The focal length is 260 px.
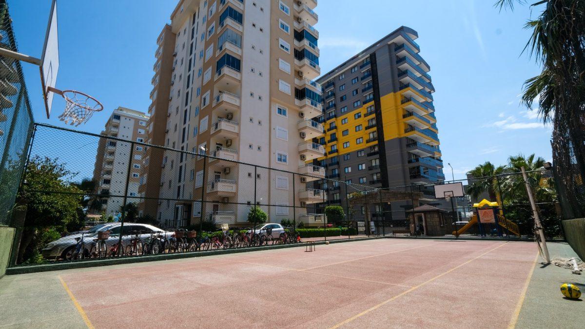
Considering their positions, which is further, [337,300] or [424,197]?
[424,197]

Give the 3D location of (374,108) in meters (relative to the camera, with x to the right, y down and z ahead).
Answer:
(17.20, -11.70, 55.12)

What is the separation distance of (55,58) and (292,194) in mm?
27771

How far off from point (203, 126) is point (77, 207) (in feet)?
71.0

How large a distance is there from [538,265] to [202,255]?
469 inches

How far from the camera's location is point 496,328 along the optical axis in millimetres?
3172

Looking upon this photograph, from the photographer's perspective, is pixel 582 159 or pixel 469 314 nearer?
pixel 469 314

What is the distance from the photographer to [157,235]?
1162 centimetres

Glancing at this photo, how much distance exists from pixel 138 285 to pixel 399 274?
20.3 ft

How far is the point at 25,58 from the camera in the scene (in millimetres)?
4941

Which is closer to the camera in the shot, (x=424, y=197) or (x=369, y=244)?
(x=369, y=244)

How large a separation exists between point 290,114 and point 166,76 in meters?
24.1

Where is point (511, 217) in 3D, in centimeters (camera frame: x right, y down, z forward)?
(1652, 398, 1978)

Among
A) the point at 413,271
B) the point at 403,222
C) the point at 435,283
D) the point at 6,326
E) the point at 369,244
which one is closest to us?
the point at 6,326

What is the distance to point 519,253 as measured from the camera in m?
10.6

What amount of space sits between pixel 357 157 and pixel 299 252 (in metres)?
46.6

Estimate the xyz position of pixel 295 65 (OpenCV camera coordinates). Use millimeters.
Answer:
(468, -14603, 38625)

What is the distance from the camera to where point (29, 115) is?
7.56m

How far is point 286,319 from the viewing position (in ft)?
11.9

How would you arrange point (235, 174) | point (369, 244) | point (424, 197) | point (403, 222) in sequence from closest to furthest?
1. point (369, 244)
2. point (235, 174)
3. point (403, 222)
4. point (424, 197)

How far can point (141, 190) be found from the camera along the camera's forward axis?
133 ft

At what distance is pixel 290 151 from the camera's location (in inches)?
1377

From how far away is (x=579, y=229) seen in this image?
275 inches
